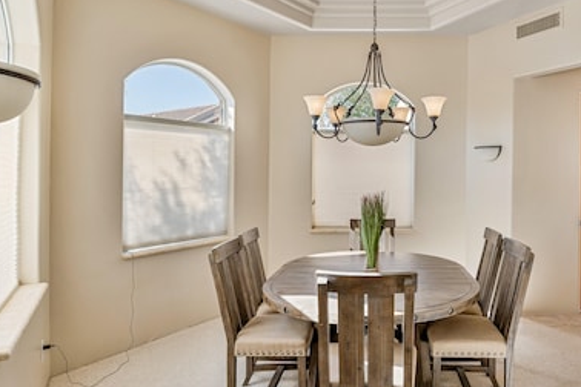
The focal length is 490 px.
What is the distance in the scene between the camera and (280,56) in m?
5.04

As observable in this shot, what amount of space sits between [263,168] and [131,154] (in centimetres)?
139

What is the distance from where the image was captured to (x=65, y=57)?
355 centimetres

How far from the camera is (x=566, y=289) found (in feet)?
14.6

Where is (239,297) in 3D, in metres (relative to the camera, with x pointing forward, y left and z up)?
(3.10, 0.30, -0.63)

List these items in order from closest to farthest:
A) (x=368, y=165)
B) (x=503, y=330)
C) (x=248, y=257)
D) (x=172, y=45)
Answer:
(x=503, y=330)
(x=248, y=257)
(x=172, y=45)
(x=368, y=165)

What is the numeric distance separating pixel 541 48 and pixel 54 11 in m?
3.79

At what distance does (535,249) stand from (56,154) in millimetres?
4073

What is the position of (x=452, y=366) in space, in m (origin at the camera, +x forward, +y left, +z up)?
(3.12, -1.06, -1.13)

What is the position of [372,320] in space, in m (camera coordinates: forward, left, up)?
(2.15, -0.37, -0.56)

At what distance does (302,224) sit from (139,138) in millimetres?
1811

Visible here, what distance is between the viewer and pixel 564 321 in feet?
13.9

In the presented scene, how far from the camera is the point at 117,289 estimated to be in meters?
3.93

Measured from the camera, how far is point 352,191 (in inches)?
200

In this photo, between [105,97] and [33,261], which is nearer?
[33,261]

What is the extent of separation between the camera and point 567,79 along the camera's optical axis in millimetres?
4349

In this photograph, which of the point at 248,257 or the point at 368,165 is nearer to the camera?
the point at 248,257

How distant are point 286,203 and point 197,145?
1.13 m

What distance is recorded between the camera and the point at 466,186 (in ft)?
15.8

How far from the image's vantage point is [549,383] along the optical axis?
3036mm

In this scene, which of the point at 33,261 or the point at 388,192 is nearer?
the point at 33,261

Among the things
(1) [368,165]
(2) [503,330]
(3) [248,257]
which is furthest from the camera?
(1) [368,165]

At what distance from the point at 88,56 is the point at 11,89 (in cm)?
225
